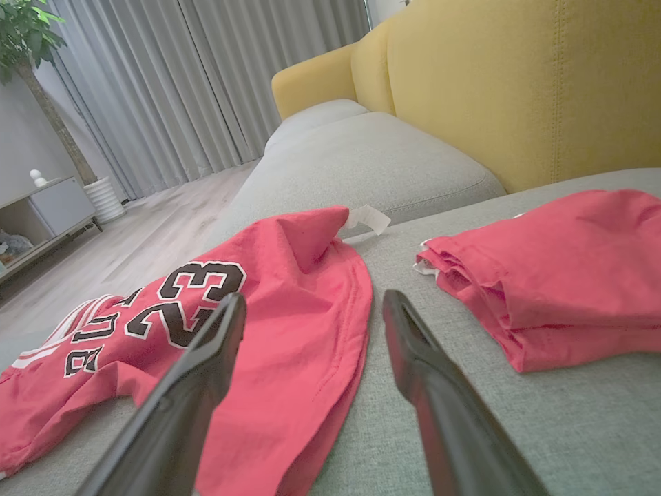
[INFO] point (390, 280) observed depth: 28.3 cm.
[INFO] real distance point (174, 187) to point (390, 280): 386.1 cm.
[INFO] closer to viewer point (10, 297) vs point (528, 309): Point (528, 309).
[INFO] point (392, 472)-to-point (174, 187) depth gap: 350.4 cm.
